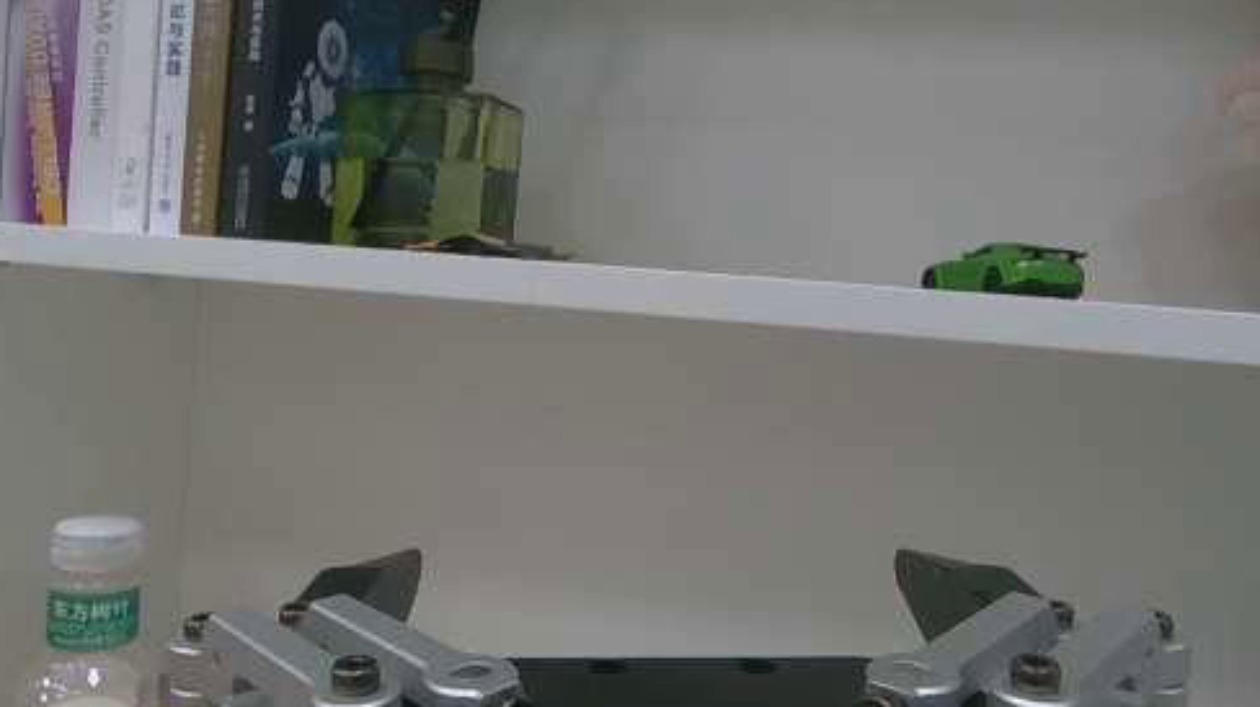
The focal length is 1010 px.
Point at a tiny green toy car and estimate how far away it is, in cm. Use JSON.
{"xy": [1005, 269], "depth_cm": 40.5}
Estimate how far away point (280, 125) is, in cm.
49.0
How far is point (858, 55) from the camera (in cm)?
59.7
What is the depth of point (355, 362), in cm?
66.9
